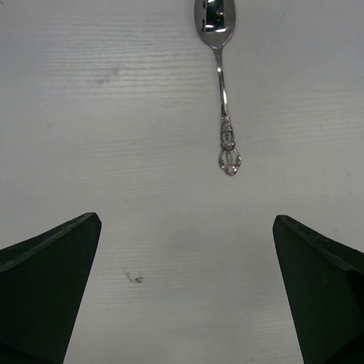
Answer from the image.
- the lone ornate silver metal spoon at 222,83 horizontal side vs hand: Right
- fingertip plane to the lone ornate silver metal spoon at 222,83: 15.1 cm
